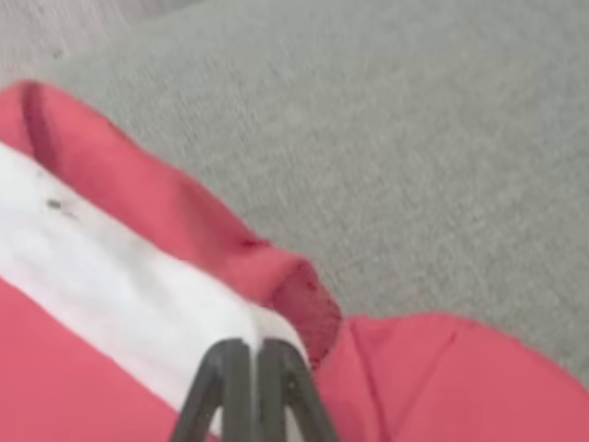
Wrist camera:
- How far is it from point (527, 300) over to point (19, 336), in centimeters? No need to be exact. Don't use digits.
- Twelve centimetres.
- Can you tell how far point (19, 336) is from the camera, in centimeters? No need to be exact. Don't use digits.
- Thirteen centimetres.
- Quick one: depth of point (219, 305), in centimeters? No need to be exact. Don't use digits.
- Twelve centimetres.
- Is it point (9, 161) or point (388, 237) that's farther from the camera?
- Point (388, 237).
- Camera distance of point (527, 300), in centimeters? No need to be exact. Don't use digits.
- Eighteen centimetres.
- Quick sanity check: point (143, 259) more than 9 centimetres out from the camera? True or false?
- True.
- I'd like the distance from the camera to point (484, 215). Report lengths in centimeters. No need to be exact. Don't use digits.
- Twenty centimetres.
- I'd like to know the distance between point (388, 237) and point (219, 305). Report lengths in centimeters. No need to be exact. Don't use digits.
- Nine centimetres.
